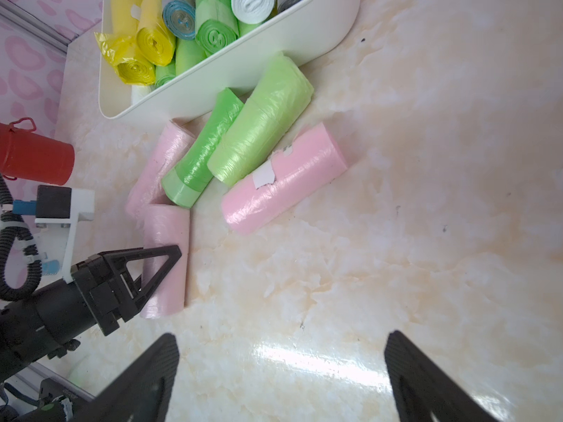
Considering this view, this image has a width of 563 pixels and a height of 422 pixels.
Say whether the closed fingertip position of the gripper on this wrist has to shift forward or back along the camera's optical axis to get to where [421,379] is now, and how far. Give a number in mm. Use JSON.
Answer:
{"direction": "back", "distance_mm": 22}

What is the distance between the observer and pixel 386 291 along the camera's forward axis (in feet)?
0.711

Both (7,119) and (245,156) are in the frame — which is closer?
(245,156)

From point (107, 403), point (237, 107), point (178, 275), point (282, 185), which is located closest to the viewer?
point (107, 403)

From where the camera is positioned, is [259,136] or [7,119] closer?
[259,136]

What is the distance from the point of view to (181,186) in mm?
298

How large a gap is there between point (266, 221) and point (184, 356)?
8.31 inches

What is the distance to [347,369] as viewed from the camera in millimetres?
223

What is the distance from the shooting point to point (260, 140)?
0.829ft

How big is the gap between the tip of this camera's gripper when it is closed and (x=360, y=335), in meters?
0.158

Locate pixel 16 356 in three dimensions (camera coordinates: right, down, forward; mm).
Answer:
(-233, 119, 201)

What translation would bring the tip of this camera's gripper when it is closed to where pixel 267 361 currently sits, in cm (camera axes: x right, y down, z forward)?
(-1.4, 10.3, 16.4)

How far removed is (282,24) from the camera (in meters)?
0.214

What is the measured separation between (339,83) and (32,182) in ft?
2.566

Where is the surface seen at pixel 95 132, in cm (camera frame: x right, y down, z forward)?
(-39.2, -15.5, 48.9)

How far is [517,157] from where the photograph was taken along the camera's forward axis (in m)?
0.189

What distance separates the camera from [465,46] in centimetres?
21.3

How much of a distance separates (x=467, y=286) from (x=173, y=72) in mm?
405

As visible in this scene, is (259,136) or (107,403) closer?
(107,403)

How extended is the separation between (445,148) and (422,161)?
0.066 ft

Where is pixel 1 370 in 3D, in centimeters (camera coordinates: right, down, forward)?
(-23.9, 12.7, 19.6)

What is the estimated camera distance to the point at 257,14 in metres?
0.247

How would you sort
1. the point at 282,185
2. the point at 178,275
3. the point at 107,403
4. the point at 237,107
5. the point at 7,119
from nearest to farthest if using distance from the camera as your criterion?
the point at 107,403
the point at 282,185
the point at 237,107
the point at 178,275
the point at 7,119

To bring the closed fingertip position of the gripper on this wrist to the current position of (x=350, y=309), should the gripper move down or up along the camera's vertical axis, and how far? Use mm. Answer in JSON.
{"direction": "down", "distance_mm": 38}

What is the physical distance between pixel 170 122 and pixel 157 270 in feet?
0.588

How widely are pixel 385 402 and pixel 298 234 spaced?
0.524 ft

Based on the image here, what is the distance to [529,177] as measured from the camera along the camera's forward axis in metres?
0.184
